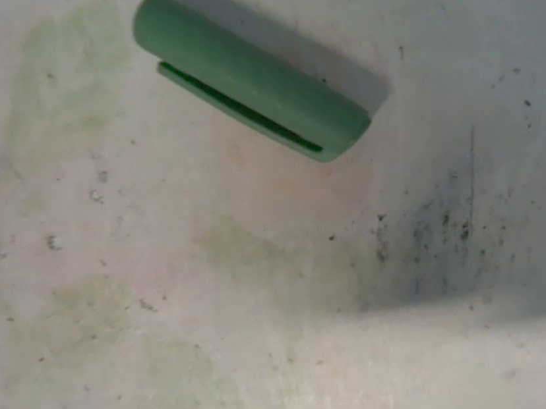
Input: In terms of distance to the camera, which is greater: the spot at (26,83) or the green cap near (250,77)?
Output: spot at (26,83)
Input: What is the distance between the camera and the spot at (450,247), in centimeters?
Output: 11.2
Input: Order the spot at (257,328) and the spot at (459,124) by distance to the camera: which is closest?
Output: spot at (459,124)
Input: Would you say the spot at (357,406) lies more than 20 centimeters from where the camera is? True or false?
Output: False.
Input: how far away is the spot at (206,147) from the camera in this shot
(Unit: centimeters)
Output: 12.8
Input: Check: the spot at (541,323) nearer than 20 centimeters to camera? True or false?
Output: True.
